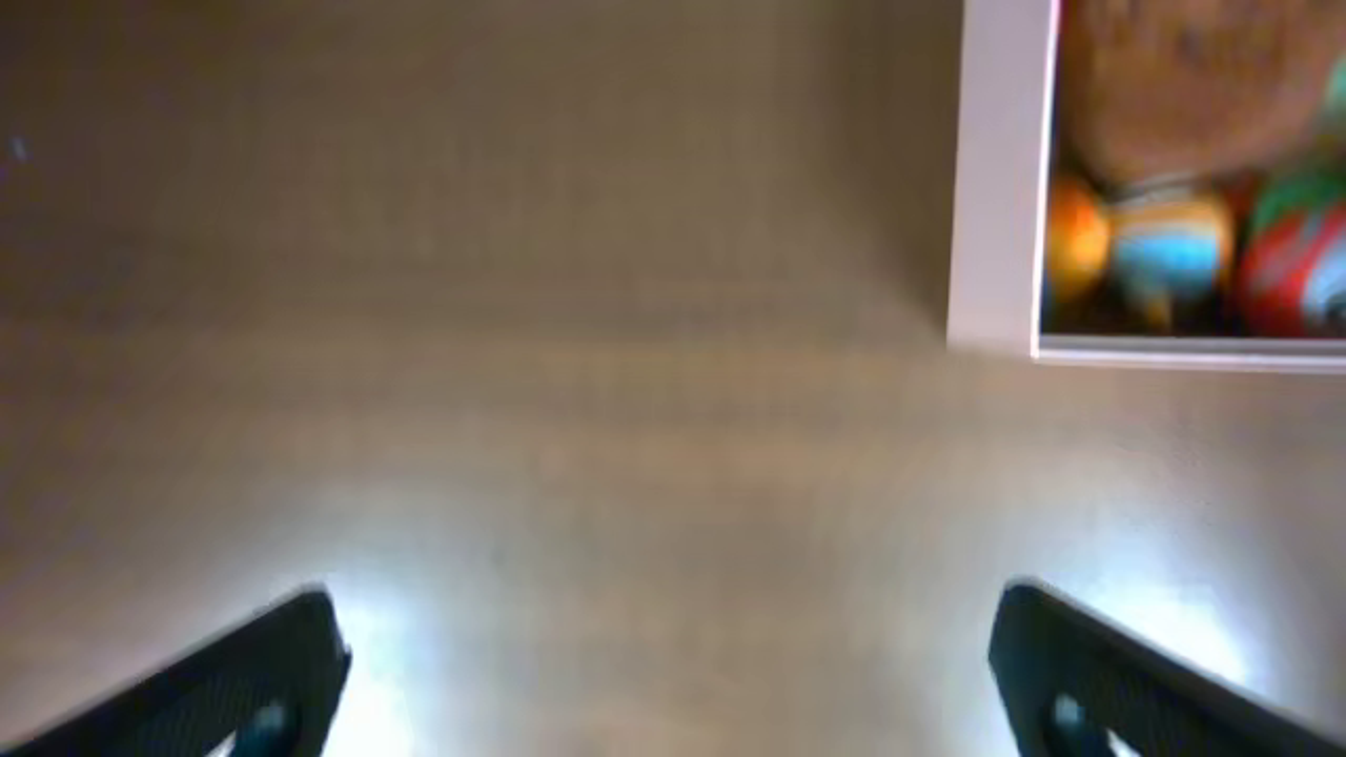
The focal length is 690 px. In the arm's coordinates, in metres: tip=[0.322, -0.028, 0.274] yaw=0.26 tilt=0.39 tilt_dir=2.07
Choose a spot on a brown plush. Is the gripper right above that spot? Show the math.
Brown plush: pixel (1193, 74)
Where the gripper would land: (721, 400)
Error right in the picture ≈ 0.188 m
Error up in the picture ≈ 0.144 m
Picture right, in the arm's axes = (cos(yaw), sin(yaw)) = (cos(0.26), sin(0.26)) = (0.966, 0.257)
Picture up, in the arm's axes = (-sin(yaw), cos(yaw)) = (-0.257, 0.966)
Move = error right × picture right + error up × picture up = 0.188 × (0.966, 0.257) + 0.144 × (-0.257, 0.966) = (0.145, 0.187) m
New position = tip + move = (0.322, -0.028) + (0.145, 0.187) = (0.467, 0.159) m
Distance to move = √(0.145² + 0.187²) = 0.237 m
Lined up (within 0.02 m)? 0.237 ≥ 0.02, so no
